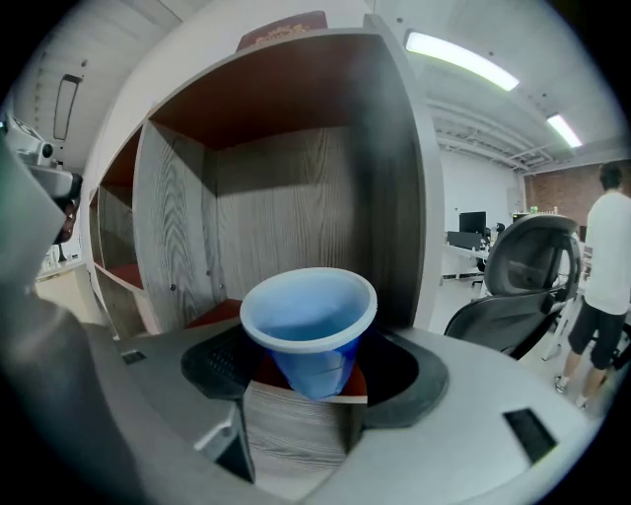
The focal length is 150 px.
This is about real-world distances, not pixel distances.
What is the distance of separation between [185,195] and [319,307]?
22.7 cm

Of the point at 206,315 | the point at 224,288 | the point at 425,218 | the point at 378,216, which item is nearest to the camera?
the point at 425,218

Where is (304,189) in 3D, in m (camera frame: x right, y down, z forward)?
(-0.016, -0.084, 0.199)

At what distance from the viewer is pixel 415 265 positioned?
7.3 centimetres

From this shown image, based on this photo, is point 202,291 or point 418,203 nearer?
point 418,203

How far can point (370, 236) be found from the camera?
19.2cm

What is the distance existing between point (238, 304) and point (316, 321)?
199mm

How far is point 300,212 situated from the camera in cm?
20.5

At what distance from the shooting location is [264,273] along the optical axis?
22.9 cm

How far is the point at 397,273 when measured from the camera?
0.10 metres

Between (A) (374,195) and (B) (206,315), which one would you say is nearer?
(A) (374,195)

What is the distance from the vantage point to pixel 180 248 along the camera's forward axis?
161 millimetres

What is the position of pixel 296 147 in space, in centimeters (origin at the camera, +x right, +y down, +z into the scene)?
(-2.8, -14.9, 19.0)

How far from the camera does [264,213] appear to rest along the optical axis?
0.21 metres

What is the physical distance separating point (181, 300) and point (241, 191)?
183 millimetres

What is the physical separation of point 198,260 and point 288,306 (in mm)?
190

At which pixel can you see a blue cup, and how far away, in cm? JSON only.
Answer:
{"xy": [310, 324], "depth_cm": 9.6}

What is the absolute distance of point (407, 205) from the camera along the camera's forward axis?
0.08 meters
